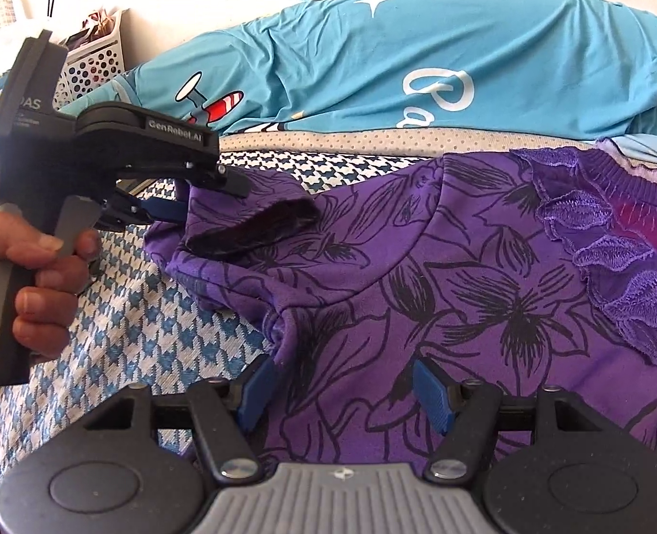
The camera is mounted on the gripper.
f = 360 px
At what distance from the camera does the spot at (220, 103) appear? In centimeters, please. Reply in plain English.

48.7 cm.

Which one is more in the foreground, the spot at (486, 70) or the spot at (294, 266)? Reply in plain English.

The spot at (294, 266), I think.

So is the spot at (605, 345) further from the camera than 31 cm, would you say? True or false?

false

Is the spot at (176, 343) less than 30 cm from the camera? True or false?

true

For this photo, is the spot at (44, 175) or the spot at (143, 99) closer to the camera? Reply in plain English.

It's the spot at (44, 175).

